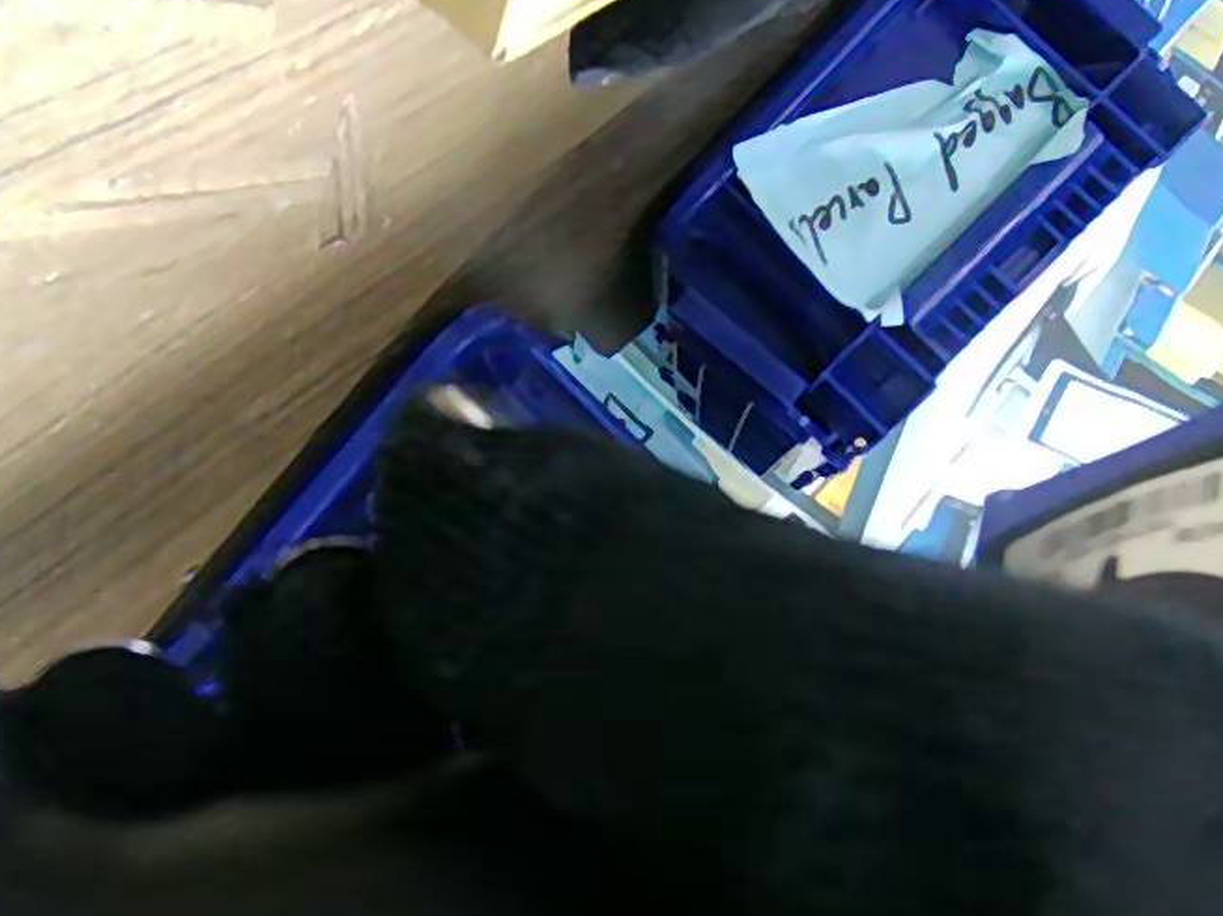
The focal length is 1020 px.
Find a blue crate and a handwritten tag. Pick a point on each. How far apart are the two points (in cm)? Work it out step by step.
Blue crate: at (793, 374), depth ~ 42.6 cm
Handwritten tag: at (877, 172), depth ~ 42.8 cm
Offset in the image plane ~ 9.3 cm
Depth offset = 42.8 - 42.6 = 0.2 cm
Distance = sqrt(offset in the image plane**2 + depth offset**2) = sqrt(9.3**2 + 0.2**2) = 9.3 cm
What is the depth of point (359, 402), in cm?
35.8
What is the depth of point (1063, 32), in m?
0.417
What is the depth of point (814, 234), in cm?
42.8
